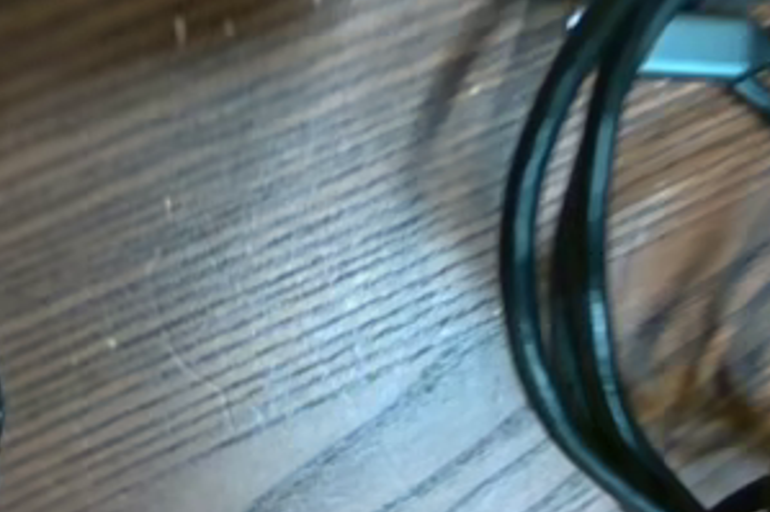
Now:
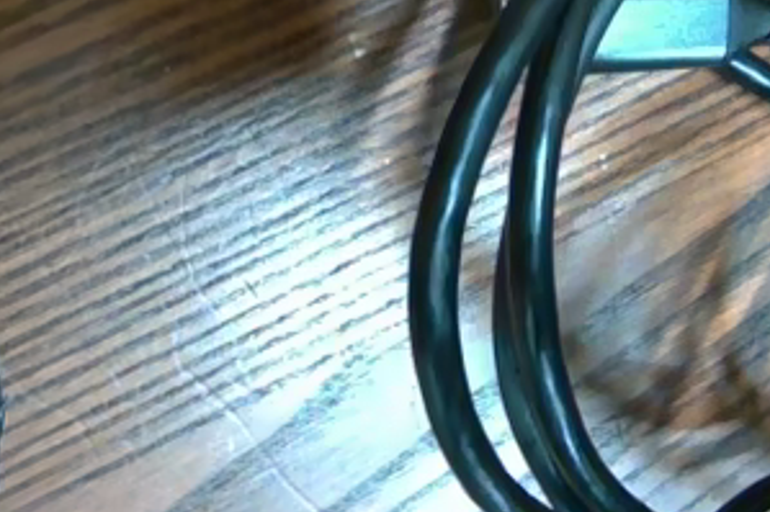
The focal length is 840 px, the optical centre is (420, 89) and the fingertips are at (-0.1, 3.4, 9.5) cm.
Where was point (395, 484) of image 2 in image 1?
[474, 468]
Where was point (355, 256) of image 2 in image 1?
[456, 262]
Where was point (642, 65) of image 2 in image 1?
[677, 75]
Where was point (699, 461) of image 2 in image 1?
[702, 453]
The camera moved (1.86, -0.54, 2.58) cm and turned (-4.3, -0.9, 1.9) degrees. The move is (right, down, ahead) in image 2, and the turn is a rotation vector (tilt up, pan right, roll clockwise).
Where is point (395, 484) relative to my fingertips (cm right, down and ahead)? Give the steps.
In image 1: (474, 468)
Lens distortion: small
Corrected for the turn = (474, 468) rotated by (4.3, 0.9, -1.9) degrees = (497, 393)
Disparity in x = 497 - 395 = 102 px
Pixels from centre = 497 - 420 = 77 px
Depth = (focal length * move right - pixels from centre * move ahead) / disparity = (840 * 1.86 - 77 * 2.58) / 102 = (1562.4 - 198.66) / 102 = 1363.74 / 102 = 13.4 cm
Right of the camera = (x - centre x) * depth / focal length = (395 - 420) * 13.4 / 840 = -0.4 cm
Down from the camera = (y - centre y) * depth / focal length = (484 - 89) * 13.4 / 840 = 6.3 cm
Offset = (right, down, depth) - fingertips = (-0.4, 6.3, 13.4) - (-0.1, 3.4, 9.5) = (-0.3, 2.9, 3.9) cm
Between the fingers? no
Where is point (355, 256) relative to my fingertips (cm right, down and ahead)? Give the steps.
In image 1: (456, 262)
Lens distortion: small
Corrected for the turn = (456, 262) rotated by (4.3, 0.9, -1.9) degrees = (473, 196)
Disparity in x = 473 - 355 = 118 px
Pixels from centre = 473 - 420 = 53 px
Depth = (focal length * move right - pixels from centre * move ahead) / disparity = (840 * 1.86 - 53 * 2.58) / 118 = (1562.4 - 136.74) / 118 = 1425.66 / 118 = 12.1 cm
Right of the camera = (x - centre x) * depth / focal length = (355 - 420) * 12.1 / 840 = -0.9 cm
Down from the camera = (y - centre y) * depth / focal length = (256 - 89) * 12.1 / 840 = 2.4 cm
Offset = (right, down, depth) - fingertips = (-0.9, 2.4, 12.1) - (-0.1, 3.4, 9.5) = (-0.8, -1.0, 2.6) cm
Between the fingers? no
